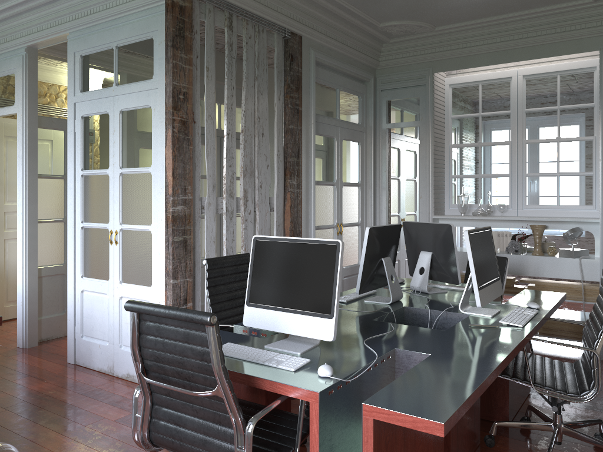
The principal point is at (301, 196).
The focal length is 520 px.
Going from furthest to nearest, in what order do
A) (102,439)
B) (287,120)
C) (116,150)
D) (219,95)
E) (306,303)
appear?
(219,95), (287,120), (116,150), (102,439), (306,303)

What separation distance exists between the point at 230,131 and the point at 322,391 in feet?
7.84

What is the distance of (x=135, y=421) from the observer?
200cm

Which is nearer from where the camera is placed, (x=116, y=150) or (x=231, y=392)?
(x=231, y=392)

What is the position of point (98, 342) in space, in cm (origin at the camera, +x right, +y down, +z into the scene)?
(-163, 117, 418)

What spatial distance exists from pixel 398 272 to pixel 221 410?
4764 millimetres

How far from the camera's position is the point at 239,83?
6.03 metres

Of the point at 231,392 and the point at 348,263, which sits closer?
the point at 231,392

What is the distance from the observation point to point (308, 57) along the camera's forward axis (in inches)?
180

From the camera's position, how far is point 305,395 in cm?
180

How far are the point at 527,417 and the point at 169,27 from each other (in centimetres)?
326

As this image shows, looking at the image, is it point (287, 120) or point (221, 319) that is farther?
point (287, 120)

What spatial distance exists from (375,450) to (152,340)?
2.79 feet

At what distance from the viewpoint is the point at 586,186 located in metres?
4.85

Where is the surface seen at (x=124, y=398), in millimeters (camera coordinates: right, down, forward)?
(-1225, 1398, 3609)

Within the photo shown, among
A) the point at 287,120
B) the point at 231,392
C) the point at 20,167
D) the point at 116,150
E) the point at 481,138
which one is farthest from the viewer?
the point at 481,138

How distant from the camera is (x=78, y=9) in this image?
4.18 metres

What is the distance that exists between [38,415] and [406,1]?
404cm

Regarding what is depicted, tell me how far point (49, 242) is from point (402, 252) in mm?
3915

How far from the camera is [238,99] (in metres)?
6.15

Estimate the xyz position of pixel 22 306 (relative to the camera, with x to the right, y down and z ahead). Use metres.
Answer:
(-2.57, 1.01, 4.80)

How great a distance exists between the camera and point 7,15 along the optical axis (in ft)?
14.9

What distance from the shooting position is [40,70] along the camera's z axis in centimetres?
620
